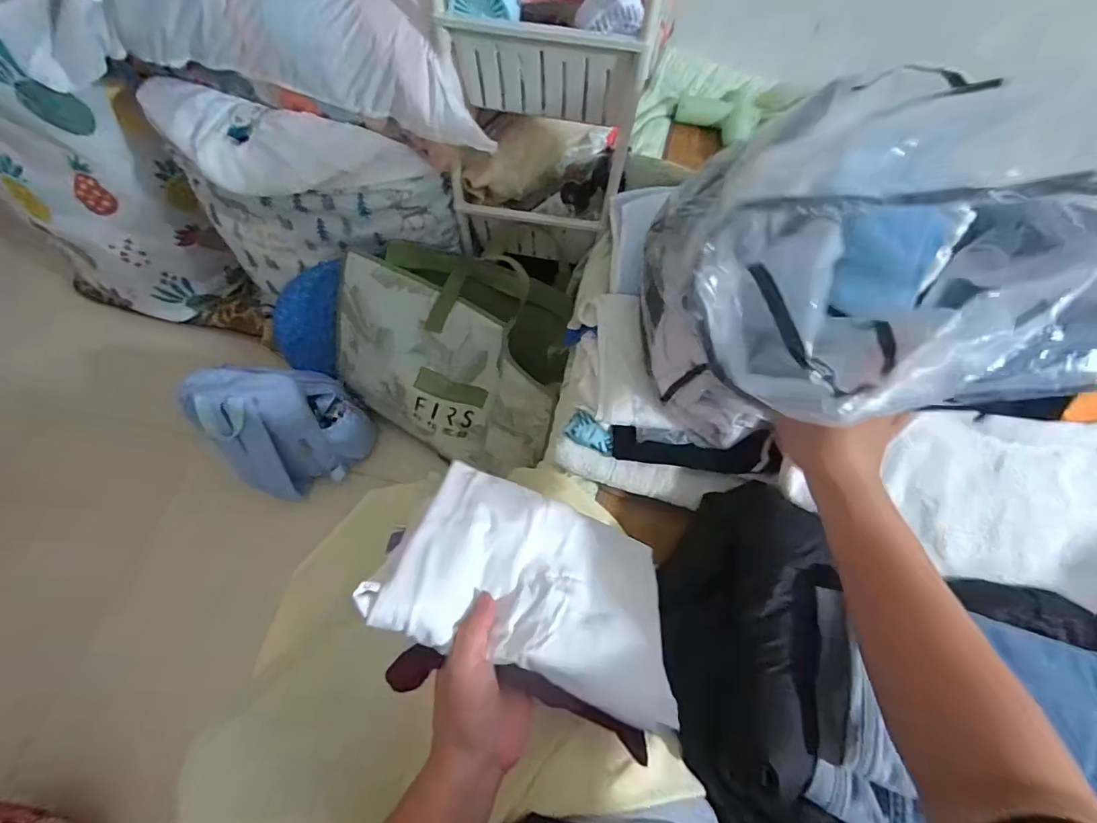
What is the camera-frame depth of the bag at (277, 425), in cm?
93.7
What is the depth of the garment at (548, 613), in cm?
40.8
